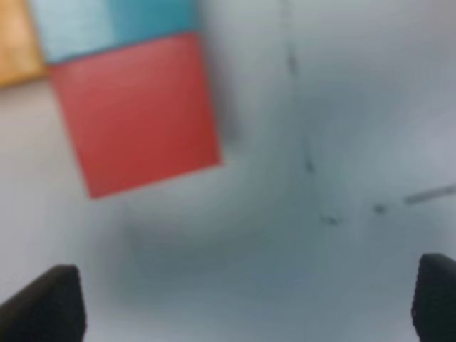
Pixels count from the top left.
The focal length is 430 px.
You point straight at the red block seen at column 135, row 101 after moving 0.029 meters left and 0.044 meters up.
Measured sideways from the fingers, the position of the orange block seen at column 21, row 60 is 0.059 meters left.
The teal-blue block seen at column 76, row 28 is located 0.082 meters from the end effector's fingertips.
